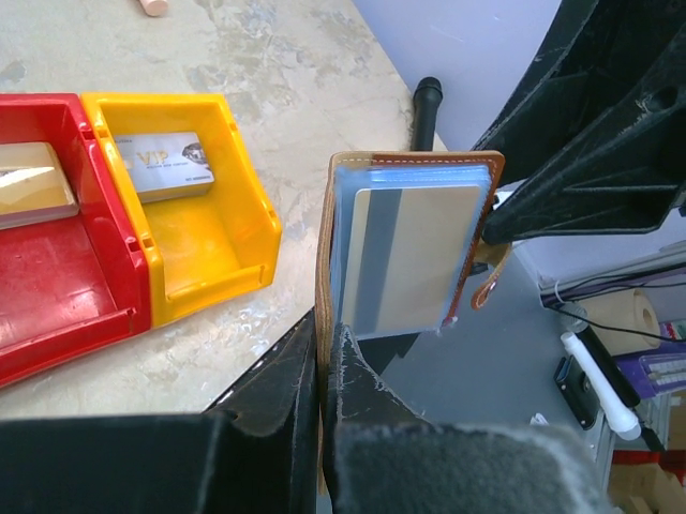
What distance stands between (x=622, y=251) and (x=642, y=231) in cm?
59.8

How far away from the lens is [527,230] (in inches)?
7.16

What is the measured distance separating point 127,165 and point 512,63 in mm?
569

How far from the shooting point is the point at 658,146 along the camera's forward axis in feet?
0.543

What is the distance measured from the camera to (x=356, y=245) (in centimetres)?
17.1

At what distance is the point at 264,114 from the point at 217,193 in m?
0.148

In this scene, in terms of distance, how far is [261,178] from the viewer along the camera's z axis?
47.7 cm

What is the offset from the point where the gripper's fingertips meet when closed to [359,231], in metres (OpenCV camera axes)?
(0.012, -0.036, 0.020)

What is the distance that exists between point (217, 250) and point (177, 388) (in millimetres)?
134

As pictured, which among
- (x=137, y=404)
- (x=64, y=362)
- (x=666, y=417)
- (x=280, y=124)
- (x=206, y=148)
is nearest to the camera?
(x=64, y=362)

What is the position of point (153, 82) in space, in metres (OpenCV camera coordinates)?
(-0.204, -0.184, 0.430)

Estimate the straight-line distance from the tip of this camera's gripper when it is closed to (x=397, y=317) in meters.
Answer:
0.060

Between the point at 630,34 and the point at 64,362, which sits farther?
the point at 64,362

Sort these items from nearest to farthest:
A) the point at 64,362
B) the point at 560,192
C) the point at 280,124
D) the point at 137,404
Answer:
1. the point at 560,192
2. the point at 64,362
3. the point at 137,404
4. the point at 280,124

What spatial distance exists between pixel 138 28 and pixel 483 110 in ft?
1.711

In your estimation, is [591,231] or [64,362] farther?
[64,362]

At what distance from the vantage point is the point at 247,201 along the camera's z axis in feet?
1.267

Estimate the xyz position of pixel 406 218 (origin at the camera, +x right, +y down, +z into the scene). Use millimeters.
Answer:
(23, -17, 170)

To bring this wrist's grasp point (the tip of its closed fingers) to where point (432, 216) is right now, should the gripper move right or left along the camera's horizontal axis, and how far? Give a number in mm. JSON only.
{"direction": "right", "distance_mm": 42}

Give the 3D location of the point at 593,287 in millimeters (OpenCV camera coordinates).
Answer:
(429, 48, 730)

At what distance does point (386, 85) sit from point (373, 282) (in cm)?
59.0

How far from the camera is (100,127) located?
0.302 m

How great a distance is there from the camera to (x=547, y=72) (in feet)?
0.604

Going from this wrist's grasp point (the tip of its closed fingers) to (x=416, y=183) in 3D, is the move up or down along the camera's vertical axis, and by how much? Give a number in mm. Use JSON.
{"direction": "up", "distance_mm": 54}

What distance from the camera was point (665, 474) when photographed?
80.18 inches

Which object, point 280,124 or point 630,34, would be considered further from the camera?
point 280,124

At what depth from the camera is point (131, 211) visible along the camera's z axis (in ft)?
0.977
